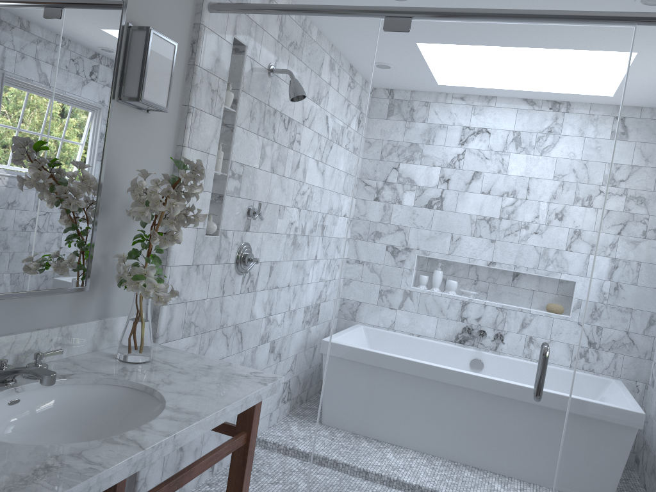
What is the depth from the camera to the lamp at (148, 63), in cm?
198.8
